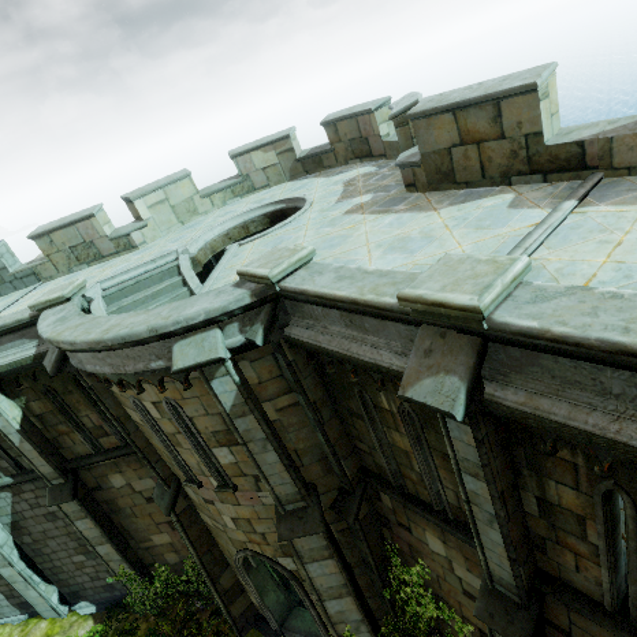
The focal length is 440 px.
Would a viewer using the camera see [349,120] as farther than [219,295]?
Yes

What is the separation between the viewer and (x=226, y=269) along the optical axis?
8.63m

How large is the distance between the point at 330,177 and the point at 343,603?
1111cm

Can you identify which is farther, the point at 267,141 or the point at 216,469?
the point at 267,141

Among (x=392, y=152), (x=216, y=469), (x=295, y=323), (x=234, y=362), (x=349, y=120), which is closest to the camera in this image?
(x=295, y=323)

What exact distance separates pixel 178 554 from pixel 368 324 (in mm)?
12929

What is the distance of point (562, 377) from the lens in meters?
3.75

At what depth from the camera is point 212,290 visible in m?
7.41

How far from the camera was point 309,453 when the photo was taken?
28.5ft

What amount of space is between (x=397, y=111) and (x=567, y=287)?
6.24 metres

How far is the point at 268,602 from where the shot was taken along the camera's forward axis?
12.2 meters

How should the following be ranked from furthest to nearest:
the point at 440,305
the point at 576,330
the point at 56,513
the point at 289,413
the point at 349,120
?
the point at 56,513 → the point at 349,120 → the point at 289,413 → the point at 440,305 → the point at 576,330

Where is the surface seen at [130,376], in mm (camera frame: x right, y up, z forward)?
(-3436, -1059, 8323)

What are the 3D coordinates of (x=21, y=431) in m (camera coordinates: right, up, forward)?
(-7.92, -3.01, 12.32)

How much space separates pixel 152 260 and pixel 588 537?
10663 mm

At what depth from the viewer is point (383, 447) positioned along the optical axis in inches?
303

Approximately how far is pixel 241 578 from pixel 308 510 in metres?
5.20

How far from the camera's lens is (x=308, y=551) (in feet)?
30.1

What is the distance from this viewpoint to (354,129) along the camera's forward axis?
42.2 feet

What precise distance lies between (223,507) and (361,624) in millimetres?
4071

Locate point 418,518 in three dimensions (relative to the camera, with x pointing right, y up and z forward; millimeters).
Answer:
(1896, -3734, 8098)

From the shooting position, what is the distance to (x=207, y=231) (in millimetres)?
12438

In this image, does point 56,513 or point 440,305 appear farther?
point 56,513
